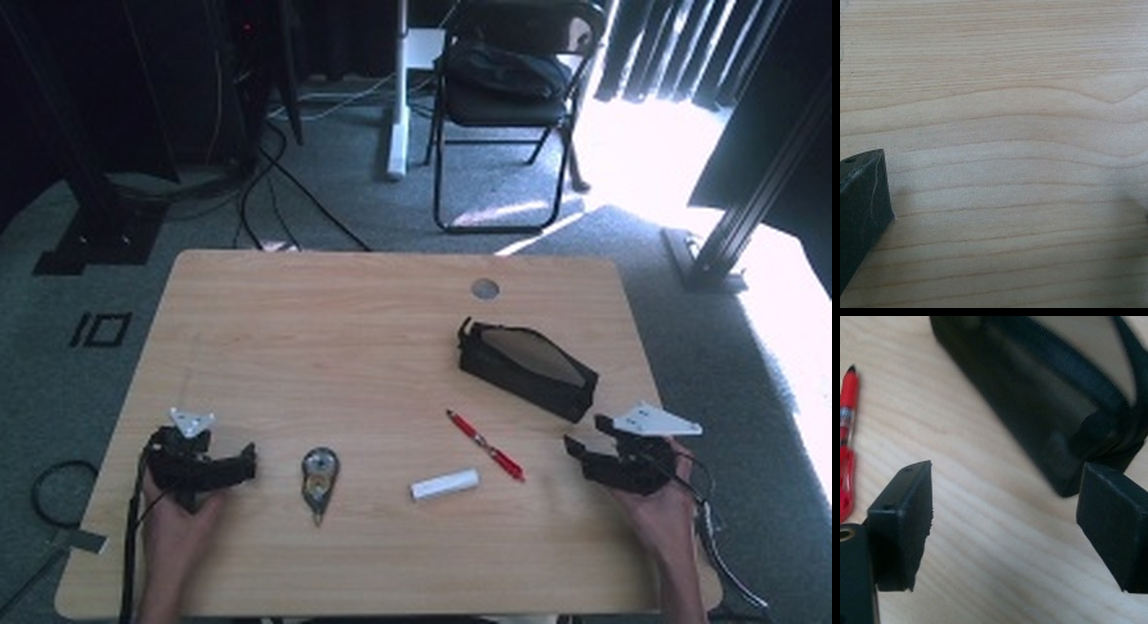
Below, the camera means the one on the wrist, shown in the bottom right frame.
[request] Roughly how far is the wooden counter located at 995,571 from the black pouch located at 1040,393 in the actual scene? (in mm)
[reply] 90 mm.
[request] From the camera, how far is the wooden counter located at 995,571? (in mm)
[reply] 137 mm.
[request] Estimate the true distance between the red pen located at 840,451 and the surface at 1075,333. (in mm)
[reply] 143 mm.
